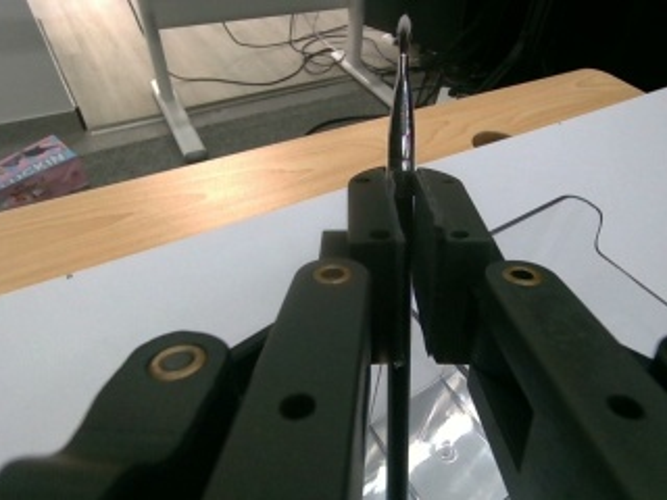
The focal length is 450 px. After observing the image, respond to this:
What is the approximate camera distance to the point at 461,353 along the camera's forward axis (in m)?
0.092

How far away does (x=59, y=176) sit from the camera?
49.17 inches

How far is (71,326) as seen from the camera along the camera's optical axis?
237 millimetres

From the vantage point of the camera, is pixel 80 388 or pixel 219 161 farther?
pixel 219 161

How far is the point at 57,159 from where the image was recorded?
4.052 ft

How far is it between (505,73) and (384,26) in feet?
2.165

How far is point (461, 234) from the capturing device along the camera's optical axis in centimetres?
8.7

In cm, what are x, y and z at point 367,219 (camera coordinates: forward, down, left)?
(9.5, -0.6, -0.7)

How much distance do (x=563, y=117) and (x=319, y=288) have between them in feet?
1.530

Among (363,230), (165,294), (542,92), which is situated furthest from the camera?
(542,92)

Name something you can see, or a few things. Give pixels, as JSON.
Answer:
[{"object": "thin dark stick", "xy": [399, 94]}, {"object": "clear plastic compartment box", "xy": [449, 432]}]

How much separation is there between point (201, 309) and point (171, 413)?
19.7 centimetres

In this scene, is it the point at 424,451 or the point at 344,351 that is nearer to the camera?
the point at 344,351

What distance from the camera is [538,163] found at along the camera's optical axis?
0.353 m

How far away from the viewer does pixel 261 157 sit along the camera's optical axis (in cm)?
38.0

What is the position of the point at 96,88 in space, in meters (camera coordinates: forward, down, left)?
(1.701, -0.581, 0.845)

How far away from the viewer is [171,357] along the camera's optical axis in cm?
6.6

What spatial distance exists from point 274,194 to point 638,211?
0.275m
